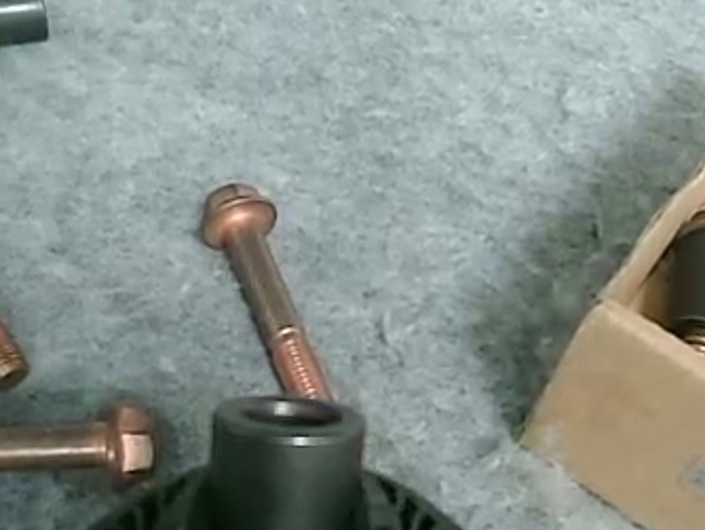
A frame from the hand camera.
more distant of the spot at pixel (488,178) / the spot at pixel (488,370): the spot at pixel (488,178)
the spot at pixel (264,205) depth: 24.3 cm
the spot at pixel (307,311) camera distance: 23.8 cm
